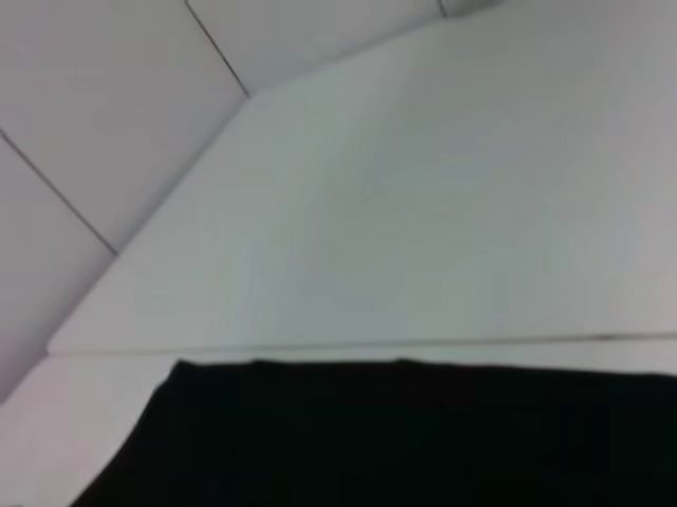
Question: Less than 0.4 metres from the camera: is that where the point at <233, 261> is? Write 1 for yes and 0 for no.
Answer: 0

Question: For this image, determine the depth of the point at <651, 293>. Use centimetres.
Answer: Relative to the camera, the point at <651, 293> sits at a depth of 39.4 centimetres.

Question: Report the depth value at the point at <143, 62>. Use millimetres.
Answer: From the lens, the point at <143, 62> is about 1012 millimetres away.

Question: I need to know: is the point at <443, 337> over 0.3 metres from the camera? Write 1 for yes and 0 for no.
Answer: 1

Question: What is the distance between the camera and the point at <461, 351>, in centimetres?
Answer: The point at <461, 351> sits 44.1 centimetres from the camera.

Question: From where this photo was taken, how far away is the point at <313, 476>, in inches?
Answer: Relative to the camera, the point at <313, 476> sits at a depth of 16.8 inches.

